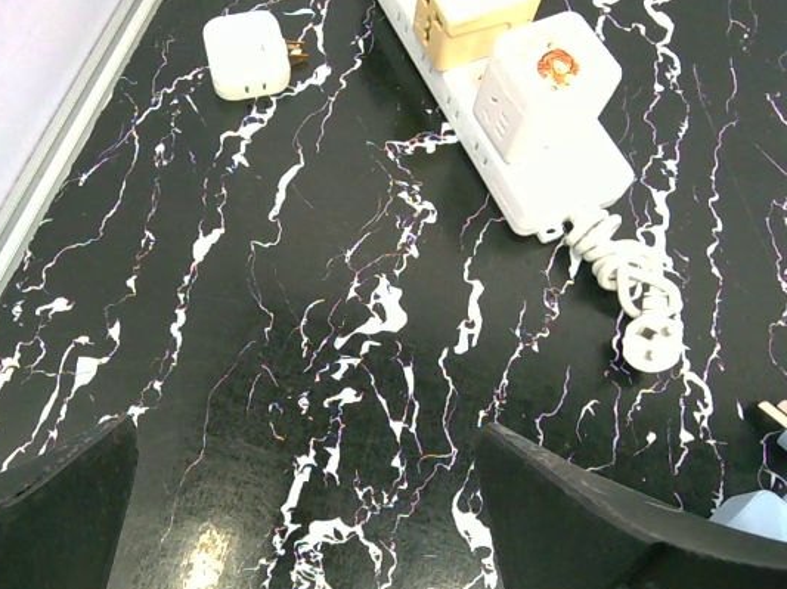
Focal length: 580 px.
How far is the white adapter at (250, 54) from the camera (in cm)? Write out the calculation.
Real size ≈ 5.6 cm
Edge pixels: (209, 62), (286, 48)
Size in the image = √((286 − 209)² + (62 − 48)²) = 78 px
Distance from the camera = focal length × real size ÷ size in the image = 580 × 5.6 ÷ 78 = 41.6 cm
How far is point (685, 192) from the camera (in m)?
0.393
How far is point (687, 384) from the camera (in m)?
0.348
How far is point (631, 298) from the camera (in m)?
0.364
